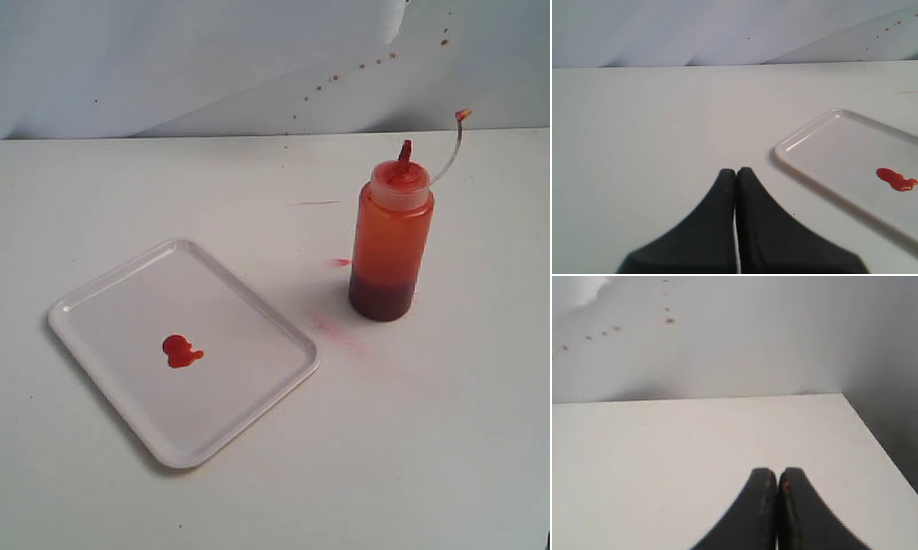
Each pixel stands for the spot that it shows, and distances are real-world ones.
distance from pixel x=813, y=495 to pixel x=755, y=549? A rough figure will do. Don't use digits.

Twenty-seven millimetres

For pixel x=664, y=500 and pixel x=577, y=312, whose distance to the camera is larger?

Pixel x=577, y=312

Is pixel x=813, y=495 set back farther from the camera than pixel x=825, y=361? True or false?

False

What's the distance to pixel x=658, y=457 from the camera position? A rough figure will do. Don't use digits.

Six hundred two millimetres

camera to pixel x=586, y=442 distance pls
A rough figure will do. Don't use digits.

Six hundred thirty-eight millimetres

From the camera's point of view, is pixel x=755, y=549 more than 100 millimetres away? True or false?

False

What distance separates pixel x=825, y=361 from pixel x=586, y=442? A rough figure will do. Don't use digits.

Four hundred two millimetres

